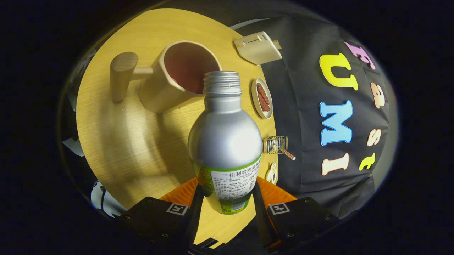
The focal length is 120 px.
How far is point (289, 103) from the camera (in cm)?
69.2
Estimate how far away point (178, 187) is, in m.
0.106
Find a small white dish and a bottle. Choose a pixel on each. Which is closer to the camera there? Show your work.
Small white dish: at (259, 80), depth ≈ 50.9 cm
Bottle: at (224, 141), depth ≈ 7.4 cm
Comparison: 7.4 < 50.9
Closer: bottle
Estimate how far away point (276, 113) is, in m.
0.762
